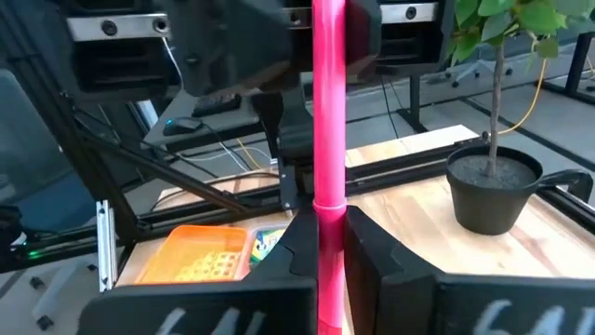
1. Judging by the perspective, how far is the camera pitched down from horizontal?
31°
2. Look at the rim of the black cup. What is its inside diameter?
118mm
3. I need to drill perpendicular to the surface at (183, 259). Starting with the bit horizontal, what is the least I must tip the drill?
84°
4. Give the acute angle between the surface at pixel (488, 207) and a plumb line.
12°
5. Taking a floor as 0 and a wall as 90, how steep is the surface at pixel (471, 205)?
78°
